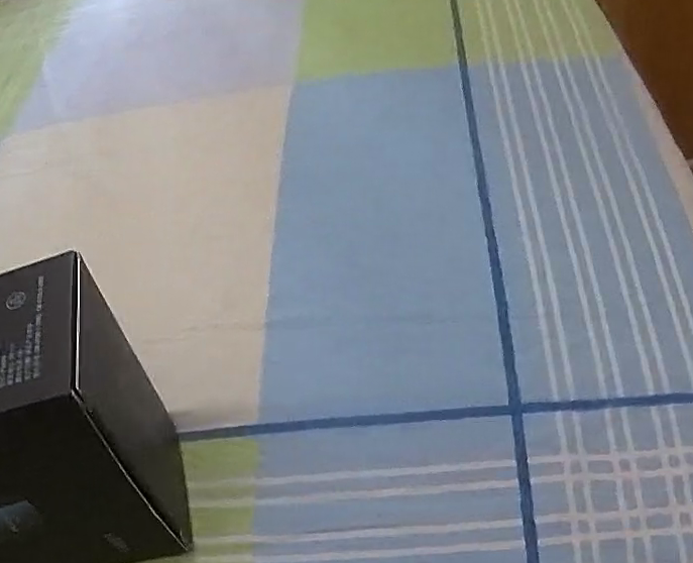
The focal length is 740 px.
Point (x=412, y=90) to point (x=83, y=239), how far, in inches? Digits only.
5.9
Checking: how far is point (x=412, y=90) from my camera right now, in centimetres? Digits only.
31.8
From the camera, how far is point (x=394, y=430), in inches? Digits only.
8.4
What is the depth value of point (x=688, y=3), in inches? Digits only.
23.6
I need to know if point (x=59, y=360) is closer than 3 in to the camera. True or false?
False.
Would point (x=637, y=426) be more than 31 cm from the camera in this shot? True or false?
False.
